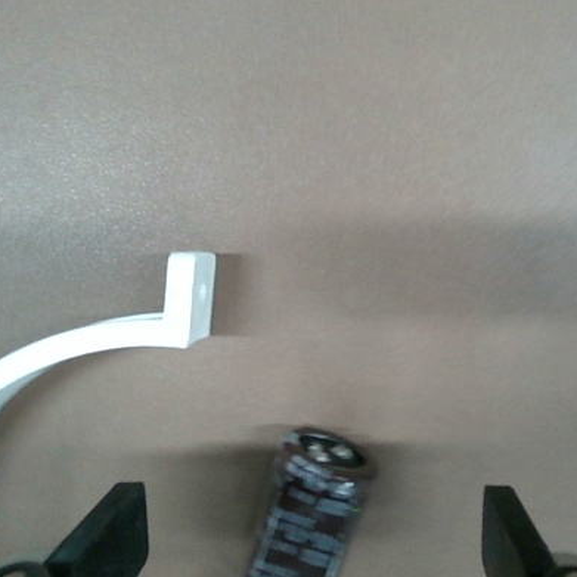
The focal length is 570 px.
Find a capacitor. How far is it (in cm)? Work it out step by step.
Position in the image: (323, 474)
Edge pixels: (260, 531), (342, 560)
Apparent size = √((342 - 260)² + (560 - 531)²) = 87 px
Real size ≈ 2.4 cm
Distance = focal length · real size / apparent size = 570 · 2.4 / 87 = 15.7 cm
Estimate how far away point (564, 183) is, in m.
0.175
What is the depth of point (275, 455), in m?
0.182
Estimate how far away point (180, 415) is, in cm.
17.9
